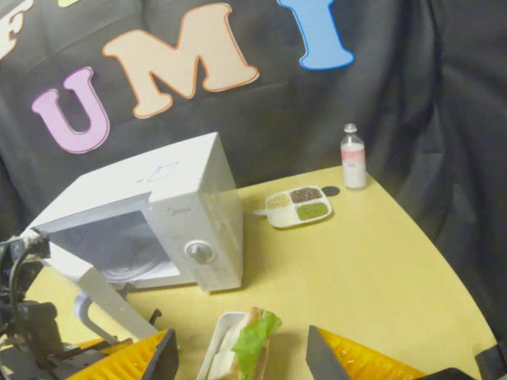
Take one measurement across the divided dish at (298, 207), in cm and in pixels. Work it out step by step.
Actual span ≈ 16.1 cm
Edges: (265, 215), (328, 199)
Span in the image = √((328 - 265)² + (215 - 199)²) = 65 px
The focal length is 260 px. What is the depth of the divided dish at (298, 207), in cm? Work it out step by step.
Distance from the camera = focal length · actual span / span in the image = 260 · 16.1 / 65 = 64.4 cm
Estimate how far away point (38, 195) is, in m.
0.80
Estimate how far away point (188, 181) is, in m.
0.37
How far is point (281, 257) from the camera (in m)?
0.52
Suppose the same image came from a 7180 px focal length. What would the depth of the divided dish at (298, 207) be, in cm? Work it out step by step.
Distance from the camera = focal length · actual span / span in the image = 7180 · 16.1 / 65 = 1778.4 cm
